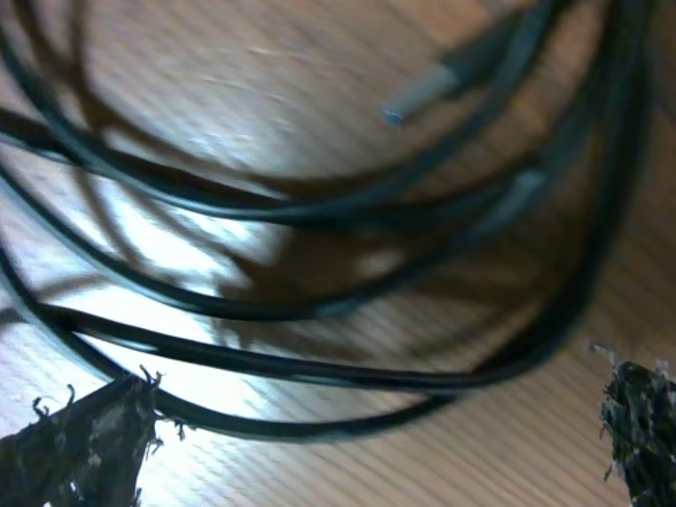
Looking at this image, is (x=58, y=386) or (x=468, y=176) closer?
(x=468, y=176)

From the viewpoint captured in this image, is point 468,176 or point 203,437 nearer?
point 468,176

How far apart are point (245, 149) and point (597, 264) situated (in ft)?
0.283

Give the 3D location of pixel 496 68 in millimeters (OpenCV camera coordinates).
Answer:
(34, -40, 95)

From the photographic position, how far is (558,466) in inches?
4.69

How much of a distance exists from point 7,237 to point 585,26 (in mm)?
143

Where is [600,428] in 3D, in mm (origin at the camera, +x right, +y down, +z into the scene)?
(69, 46, 115)

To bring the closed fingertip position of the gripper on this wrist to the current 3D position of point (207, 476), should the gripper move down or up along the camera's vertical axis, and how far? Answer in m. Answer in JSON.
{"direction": "down", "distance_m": 0.029}

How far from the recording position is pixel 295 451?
0.126 meters

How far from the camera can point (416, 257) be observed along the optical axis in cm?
10.8

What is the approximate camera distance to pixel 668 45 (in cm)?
9.0

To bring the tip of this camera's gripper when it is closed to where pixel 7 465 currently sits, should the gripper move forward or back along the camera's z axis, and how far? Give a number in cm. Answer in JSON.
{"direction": "back", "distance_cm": 3.1}

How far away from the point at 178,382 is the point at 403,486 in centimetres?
6.8

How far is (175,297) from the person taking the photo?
116mm

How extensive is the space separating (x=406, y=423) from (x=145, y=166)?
9.1 cm

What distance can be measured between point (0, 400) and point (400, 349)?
11.2 centimetres

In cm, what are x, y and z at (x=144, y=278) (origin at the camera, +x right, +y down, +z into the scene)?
(-4.8, 0.6, 11.7)

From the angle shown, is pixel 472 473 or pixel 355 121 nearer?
pixel 355 121

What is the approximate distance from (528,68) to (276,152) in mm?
58

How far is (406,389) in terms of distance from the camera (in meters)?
0.116

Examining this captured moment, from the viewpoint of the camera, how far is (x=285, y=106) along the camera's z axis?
10.2 centimetres

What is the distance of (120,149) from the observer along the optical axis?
4.29 inches

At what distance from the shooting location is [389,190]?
104 mm

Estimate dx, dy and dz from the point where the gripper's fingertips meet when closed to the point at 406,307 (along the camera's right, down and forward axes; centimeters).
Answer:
(1.1, -2.1, 1.7)

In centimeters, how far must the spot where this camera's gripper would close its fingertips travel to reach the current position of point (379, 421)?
2.9
